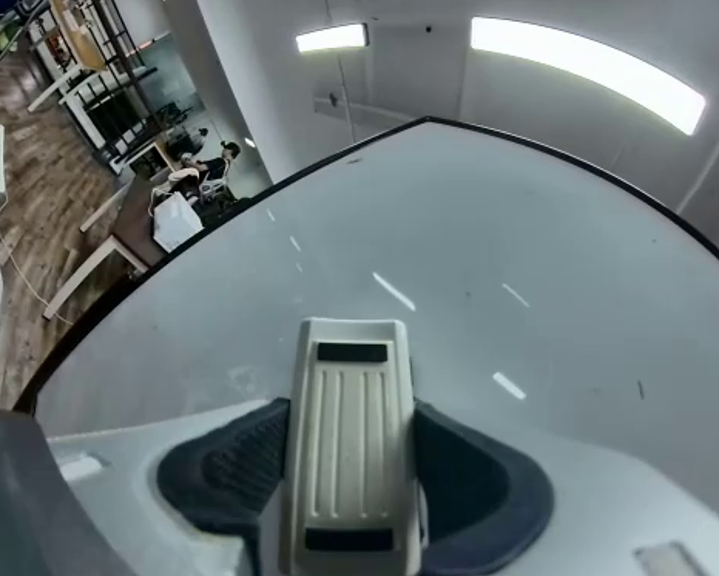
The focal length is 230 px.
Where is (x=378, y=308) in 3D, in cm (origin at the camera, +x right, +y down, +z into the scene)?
(1.3, 1.4, 15.8)

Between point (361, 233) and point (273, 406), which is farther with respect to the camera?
point (361, 233)

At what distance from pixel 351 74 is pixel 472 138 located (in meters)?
3.566

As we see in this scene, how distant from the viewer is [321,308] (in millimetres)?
167

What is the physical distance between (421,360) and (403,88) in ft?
10.689

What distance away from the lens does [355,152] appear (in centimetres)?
33.2

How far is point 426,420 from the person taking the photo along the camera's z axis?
0.261 ft

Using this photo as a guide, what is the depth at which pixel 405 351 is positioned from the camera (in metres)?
0.101

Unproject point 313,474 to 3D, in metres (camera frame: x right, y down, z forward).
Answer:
(-0.017, 0.072, 0.075)

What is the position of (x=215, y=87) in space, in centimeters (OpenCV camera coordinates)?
(-245.6, -345.5, 285.8)

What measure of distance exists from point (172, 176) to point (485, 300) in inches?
114.42

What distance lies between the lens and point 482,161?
25.7 centimetres

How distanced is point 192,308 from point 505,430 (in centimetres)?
25.9

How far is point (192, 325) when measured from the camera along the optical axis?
7.11 inches

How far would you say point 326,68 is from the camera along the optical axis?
2749mm

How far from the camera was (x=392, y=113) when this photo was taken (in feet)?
8.440

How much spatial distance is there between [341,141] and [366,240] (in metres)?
4.586

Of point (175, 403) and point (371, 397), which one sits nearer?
point (371, 397)

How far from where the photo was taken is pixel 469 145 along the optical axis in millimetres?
289

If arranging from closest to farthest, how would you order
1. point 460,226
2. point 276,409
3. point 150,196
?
1. point 276,409
2. point 460,226
3. point 150,196

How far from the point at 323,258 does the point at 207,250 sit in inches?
6.28

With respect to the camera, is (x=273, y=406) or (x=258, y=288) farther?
(x=258, y=288)

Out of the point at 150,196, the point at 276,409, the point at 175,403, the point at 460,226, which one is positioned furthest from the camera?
the point at 150,196
